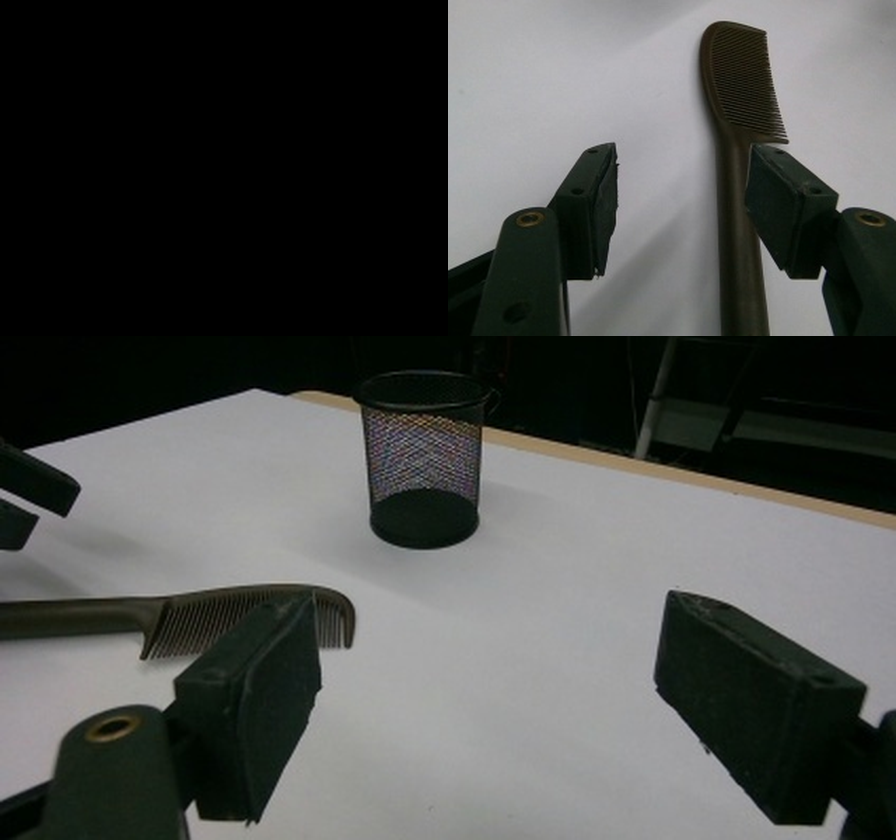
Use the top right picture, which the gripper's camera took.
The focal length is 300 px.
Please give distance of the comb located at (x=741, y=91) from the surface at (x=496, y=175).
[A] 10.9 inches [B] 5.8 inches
B
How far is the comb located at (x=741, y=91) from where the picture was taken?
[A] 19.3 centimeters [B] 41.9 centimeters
A
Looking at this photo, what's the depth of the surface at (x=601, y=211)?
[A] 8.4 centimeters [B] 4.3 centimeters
A
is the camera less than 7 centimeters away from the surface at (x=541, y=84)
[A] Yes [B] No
B
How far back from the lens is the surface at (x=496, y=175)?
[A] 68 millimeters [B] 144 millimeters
B
